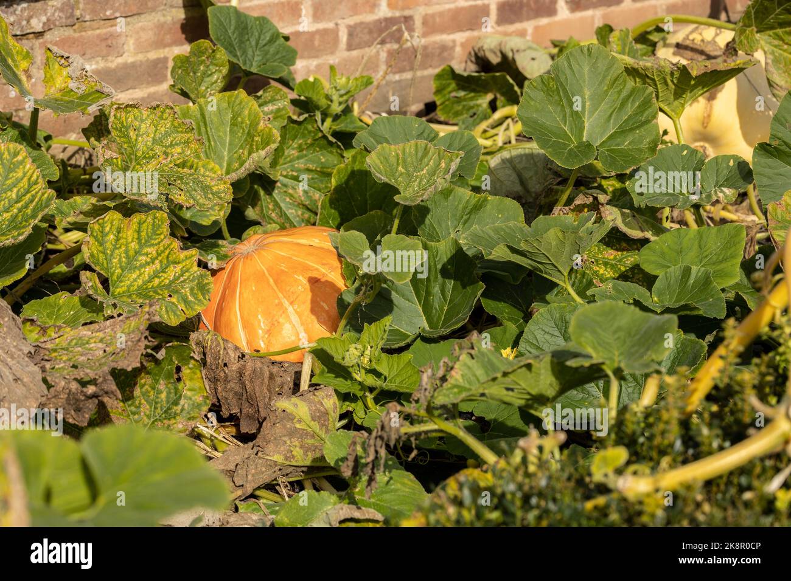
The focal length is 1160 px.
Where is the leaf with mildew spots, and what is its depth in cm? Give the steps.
Position in the image: (162, 161)
Edges: (108, 121), (224, 207)
Apparent size = sqrt((224 - 108)**2 + (207 - 121)**2) = 144 px
True size ~ 28.9 cm
Depth = focal length * true size / apparent size = 1160 * 28.9 / 144 = 232.8 cm
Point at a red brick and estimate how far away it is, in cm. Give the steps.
Position in the image: (166, 33)
Edges: (129, 39), (208, 26)
Apparent size = sqrt((208 - 129)**2 + (39 - 26)**2) = 80 px
True size ~ 20.1 cm
Depth = focal length * true size / apparent size = 1160 * 20.1 / 80 = 291.4 cm
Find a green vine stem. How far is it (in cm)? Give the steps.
Position in the image: (680, 19)
Edges: (632, 28), (735, 24)
Apparent size = sqrt((735 - 632)**2 + (28 - 24)**2) = 103 px
True size ~ 28.5 cm
Depth = focal length * true size / apparent size = 1160 * 28.5 / 103 = 321.0 cm
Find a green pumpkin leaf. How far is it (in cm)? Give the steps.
Position in the image: (111, 474)
Edges: (23, 473), (226, 484)
Apparent size = sqrt((226 - 23)**2 + (484 - 473)**2) = 203 px
True size ~ 26.0 cm
Depth = focal length * true size / apparent size = 1160 * 26.0 / 203 = 148.6 cm
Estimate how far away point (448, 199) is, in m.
2.446
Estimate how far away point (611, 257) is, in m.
2.450
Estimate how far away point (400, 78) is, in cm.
340.6
